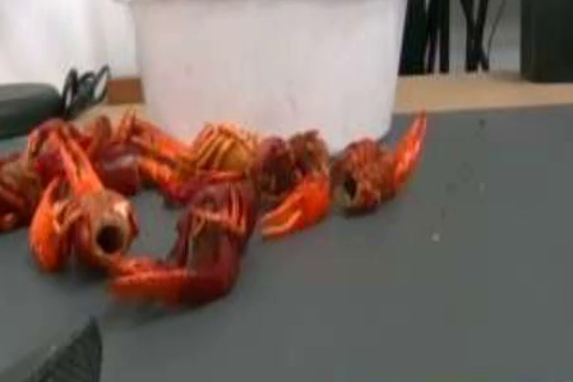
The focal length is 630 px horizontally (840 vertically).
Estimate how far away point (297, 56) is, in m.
0.39
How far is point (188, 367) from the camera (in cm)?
21.0
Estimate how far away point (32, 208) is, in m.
0.34
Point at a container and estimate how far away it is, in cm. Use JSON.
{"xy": [280, 58], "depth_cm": 38.9}
